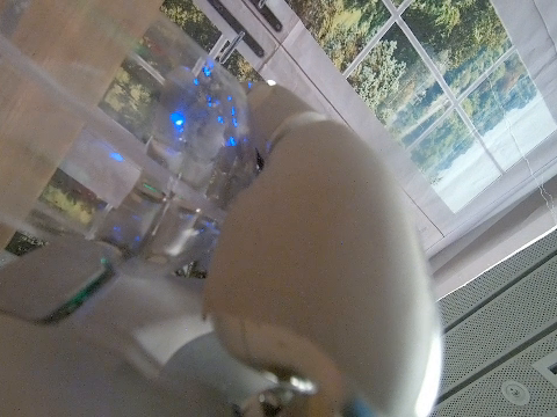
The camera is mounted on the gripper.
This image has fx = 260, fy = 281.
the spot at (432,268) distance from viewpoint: 27.2 in
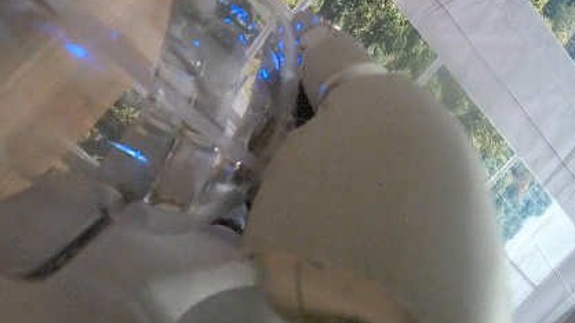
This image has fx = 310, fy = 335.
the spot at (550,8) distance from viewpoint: 18.8 in
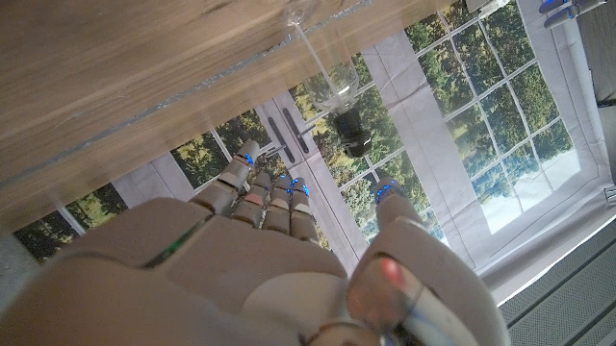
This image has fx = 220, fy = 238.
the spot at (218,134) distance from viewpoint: 21.5 in
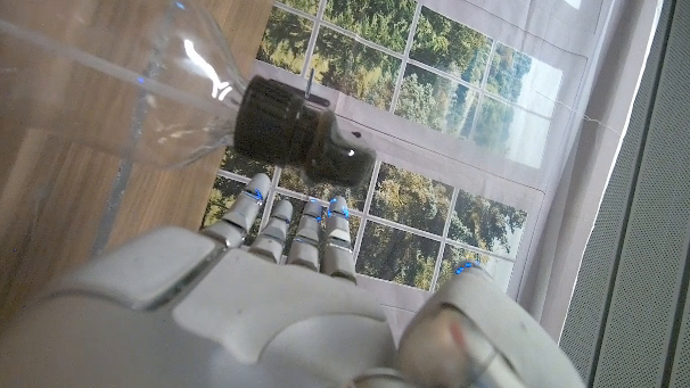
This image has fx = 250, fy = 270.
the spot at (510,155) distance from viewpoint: 24.1 in
